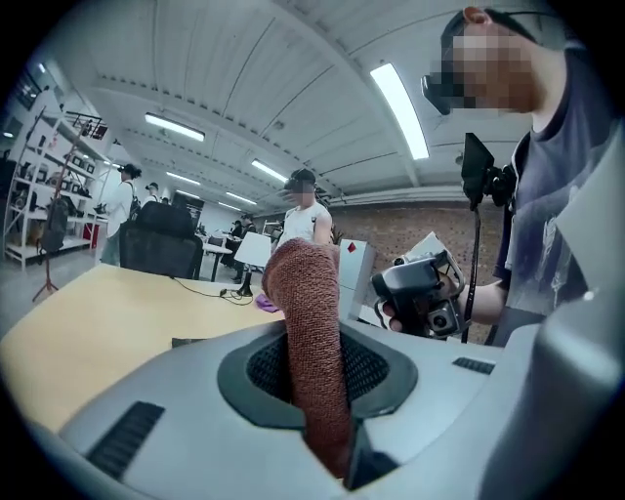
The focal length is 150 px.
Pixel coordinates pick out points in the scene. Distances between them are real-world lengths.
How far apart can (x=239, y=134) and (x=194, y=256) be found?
7.884 ft

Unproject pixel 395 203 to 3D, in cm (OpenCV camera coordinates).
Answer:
(171.5, -92.0, 273.6)

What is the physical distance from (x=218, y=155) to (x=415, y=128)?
4.17m

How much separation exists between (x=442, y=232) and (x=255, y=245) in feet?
9.36

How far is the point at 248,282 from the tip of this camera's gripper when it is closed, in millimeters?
833

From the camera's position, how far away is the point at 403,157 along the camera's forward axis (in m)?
1.76

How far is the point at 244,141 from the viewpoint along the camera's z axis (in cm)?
214.9

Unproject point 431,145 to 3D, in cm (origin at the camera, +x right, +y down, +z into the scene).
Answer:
(164.9, -144.0, 147.1)

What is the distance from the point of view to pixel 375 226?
2982 millimetres

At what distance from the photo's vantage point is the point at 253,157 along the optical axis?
304.1 centimetres

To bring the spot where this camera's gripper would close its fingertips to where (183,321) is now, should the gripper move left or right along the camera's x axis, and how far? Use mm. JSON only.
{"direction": "left", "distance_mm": 430}

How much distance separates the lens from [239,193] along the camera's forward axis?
470.4 centimetres

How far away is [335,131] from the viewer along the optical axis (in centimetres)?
188.8

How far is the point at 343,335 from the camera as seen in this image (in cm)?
8.1

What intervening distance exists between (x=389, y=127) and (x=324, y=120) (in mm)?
909

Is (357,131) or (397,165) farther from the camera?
(397,165)

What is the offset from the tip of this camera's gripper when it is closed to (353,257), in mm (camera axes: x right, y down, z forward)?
(718, 110, 2481)

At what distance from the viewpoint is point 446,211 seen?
2030 millimetres

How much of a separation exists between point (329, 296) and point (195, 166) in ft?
18.05

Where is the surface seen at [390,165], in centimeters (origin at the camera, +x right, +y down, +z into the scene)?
(139.6, -149.3, 227.9)

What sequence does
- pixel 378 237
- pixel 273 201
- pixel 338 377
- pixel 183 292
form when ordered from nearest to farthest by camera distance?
1. pixel 338 377
2. pixel 183 292
3. pixel 378 237
4. pixel 273 201

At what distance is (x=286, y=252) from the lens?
3.93 inches

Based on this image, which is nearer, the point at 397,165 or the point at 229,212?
the point at 397,165

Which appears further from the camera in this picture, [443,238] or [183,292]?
[443,238]

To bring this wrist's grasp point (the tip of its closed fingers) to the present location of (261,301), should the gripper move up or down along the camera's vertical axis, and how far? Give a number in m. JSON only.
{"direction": "down", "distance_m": 0.214}

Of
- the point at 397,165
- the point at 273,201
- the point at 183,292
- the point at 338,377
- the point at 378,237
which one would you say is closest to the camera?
the point at 338,377

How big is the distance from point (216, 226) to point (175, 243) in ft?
15.53
